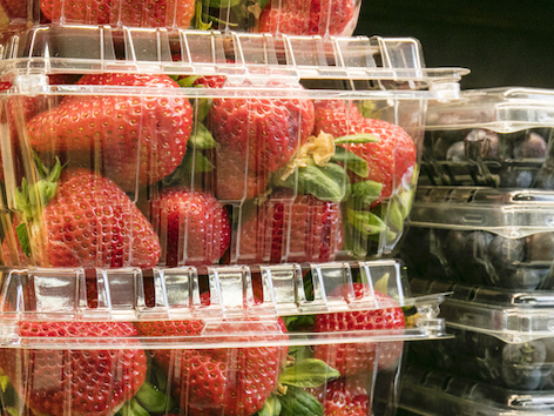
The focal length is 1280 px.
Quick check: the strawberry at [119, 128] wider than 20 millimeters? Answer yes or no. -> Yes
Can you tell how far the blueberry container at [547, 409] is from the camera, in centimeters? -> Depth: 51.3 centimeters.
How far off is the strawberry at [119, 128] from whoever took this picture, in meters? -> About 0.428 meters from the camera.
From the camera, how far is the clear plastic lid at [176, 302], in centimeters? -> The clear plastic lid at [176, 302] sits about 44.2 centimeters away.
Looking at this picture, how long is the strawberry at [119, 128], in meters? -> 0.056 meters or so.
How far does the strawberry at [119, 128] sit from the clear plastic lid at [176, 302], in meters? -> Somewhere around 0.064 meters.
